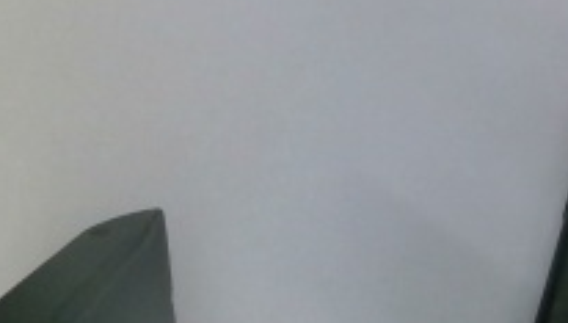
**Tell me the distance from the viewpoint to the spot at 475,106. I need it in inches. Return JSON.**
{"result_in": 7.1}

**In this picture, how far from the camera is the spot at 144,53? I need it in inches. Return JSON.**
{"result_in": 9.6}

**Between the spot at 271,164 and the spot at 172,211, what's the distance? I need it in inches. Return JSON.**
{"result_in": 1.4}

